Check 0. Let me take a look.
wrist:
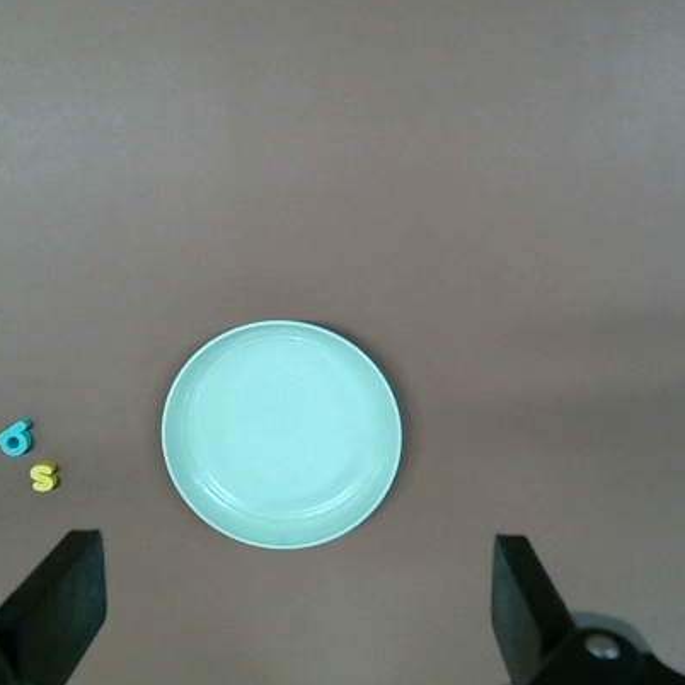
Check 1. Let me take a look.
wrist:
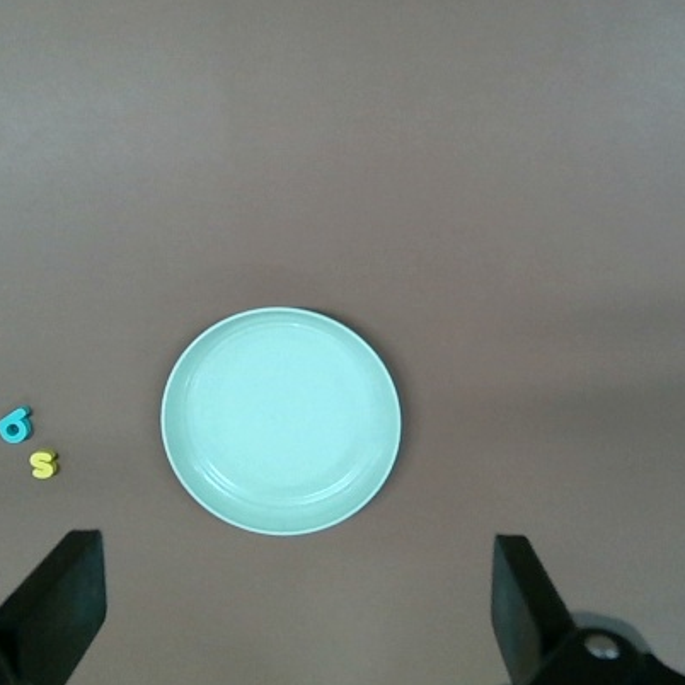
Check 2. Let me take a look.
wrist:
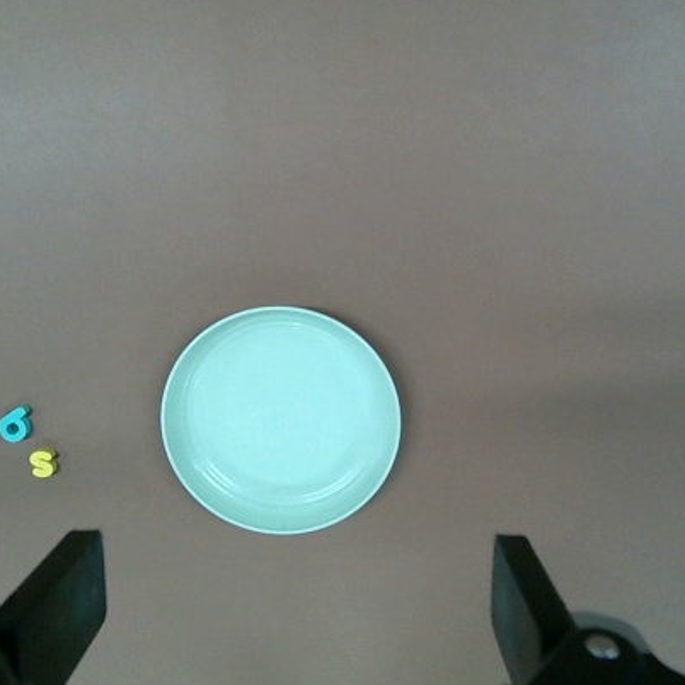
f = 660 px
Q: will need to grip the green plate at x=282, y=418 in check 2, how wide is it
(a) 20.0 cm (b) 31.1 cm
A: a
